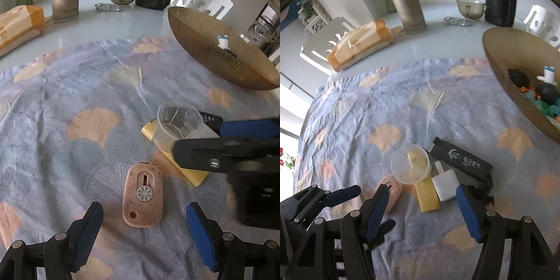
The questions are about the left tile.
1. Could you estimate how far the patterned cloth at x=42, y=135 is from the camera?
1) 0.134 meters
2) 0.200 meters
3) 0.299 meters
1) 0.134 meters
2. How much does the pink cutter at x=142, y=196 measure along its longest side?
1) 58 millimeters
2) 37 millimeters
1) 58 millimeters
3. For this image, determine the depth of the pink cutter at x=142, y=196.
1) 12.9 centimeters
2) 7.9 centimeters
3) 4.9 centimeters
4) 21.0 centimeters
1) 12.9 centimeters
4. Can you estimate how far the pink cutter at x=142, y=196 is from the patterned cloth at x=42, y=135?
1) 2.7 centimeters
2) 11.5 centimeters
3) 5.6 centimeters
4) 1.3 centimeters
2) 11.5 centimeters
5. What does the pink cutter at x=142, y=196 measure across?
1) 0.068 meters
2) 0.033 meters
2) 0.033 meters
